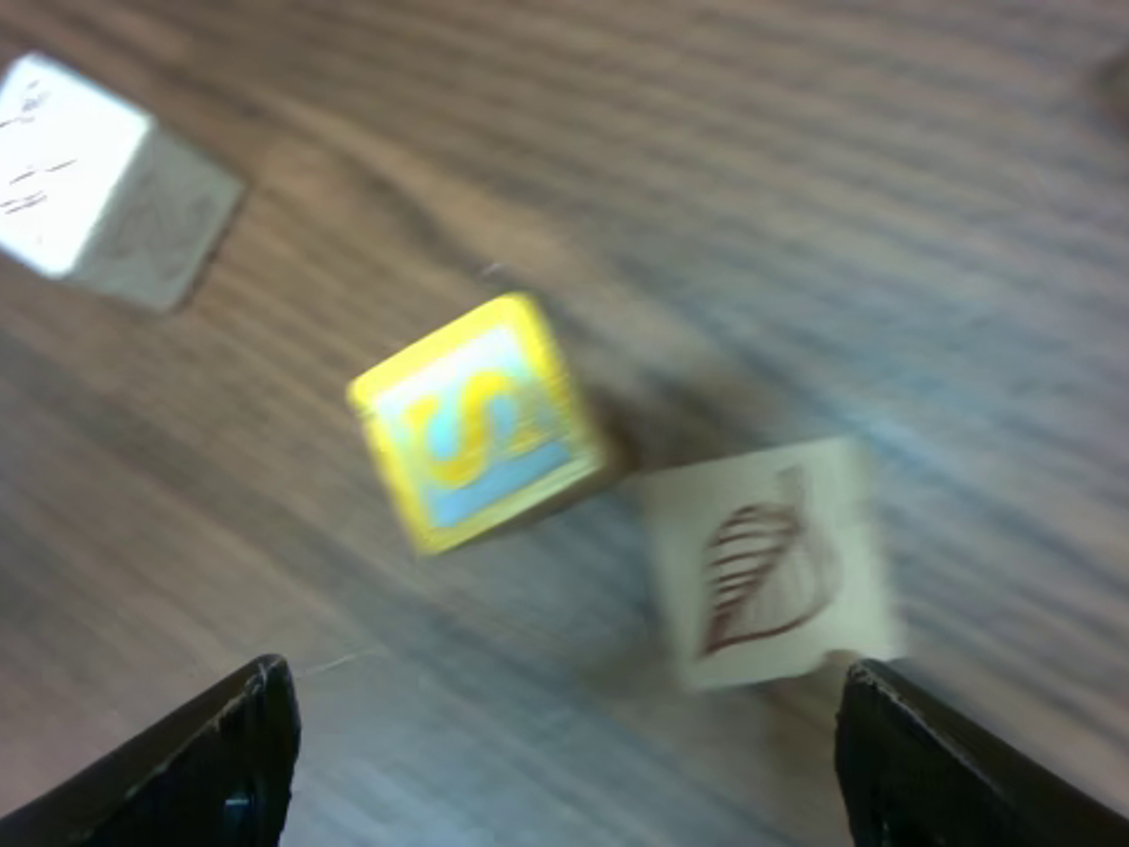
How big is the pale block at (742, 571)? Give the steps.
Physical size ~ 3.0 cm
Opposite edges: (656, 588), (878, 545)
Size in the image = sqrt((878 - 656)**2 + (588 - 545)**2) = 226 px
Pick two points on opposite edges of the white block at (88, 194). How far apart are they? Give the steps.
Physical size ~ 3.1 cm
Opposite edges: (45, 273), (137, 109)
Size in the image = sqrt((137 - 45)**2 + (273 - 109)**2) = 188 px
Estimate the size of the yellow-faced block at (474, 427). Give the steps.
Physical size ~ 3.1 cm
Opposite edges: (382, 474), (569, 380)
Size in the image = sqrt((569 - 382)**2 + (474 - 380)**2) = 209 px
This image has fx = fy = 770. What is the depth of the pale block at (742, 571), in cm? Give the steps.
Depth = focal length * physical size / size in the image = 770 * 3.0 / 226 = 10.2 cm
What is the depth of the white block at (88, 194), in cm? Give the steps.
Depth = focal length * physical size / size in the image = 770 * 3.1 / 188 = 12.7 cm
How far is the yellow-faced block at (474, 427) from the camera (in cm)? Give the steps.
Depth = focal length * physical size / size in the image = 770 * 3.1 / 209 = 11.4 cm
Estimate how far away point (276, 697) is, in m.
0.089
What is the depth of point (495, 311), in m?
0.111
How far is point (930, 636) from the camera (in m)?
0.125
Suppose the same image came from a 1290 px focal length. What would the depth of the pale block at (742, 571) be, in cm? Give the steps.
Depth = focal length * physical size / size in the image = 1290 * 3.0 / 226 = 17.1 cm
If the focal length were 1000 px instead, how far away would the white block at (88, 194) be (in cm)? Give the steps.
Depth = focal length * physical size / size in the image = 1000 * 3.1 / 188 = 16.5 cm
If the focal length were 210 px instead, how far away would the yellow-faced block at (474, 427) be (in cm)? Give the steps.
Depth = focal length * physical size / size in the image = 210 * 3.1 / 209 = 3.1 cm
